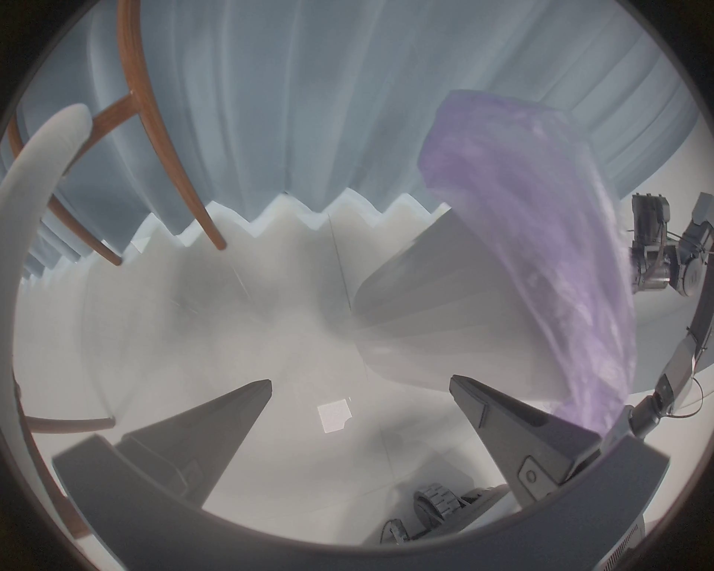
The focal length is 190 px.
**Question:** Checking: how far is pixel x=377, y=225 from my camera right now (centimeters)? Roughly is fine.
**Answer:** Approximately 61 centimeters.

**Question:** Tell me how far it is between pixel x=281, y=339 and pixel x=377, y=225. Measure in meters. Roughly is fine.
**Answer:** Approximately 0.44 meters.

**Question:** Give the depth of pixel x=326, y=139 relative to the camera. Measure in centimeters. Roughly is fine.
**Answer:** Approximately 32 centimeters.

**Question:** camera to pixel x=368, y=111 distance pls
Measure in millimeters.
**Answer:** Approximately 312 millimeters.

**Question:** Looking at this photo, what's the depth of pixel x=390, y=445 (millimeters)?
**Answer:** Approximately 370 millimeters.

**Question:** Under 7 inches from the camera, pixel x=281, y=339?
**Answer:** No.

